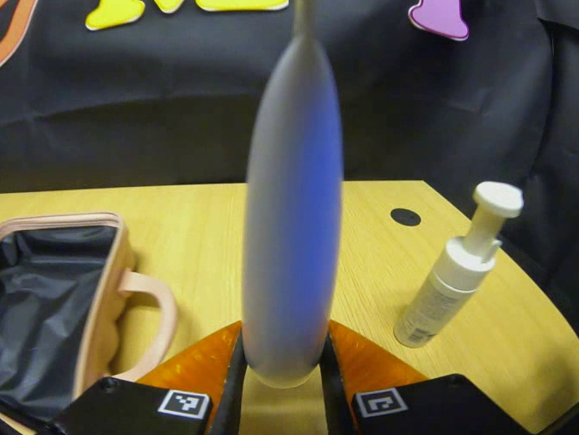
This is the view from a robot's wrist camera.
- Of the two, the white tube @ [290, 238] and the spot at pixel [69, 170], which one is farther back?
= spot at pixel [69, 170]
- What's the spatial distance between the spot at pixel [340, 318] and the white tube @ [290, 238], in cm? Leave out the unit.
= 21.2
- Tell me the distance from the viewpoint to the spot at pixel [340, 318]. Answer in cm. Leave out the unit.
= 25.0
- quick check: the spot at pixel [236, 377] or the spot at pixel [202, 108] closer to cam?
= spot at pixel [236, 377]
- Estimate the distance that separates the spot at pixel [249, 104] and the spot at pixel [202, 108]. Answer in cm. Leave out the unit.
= 7.7
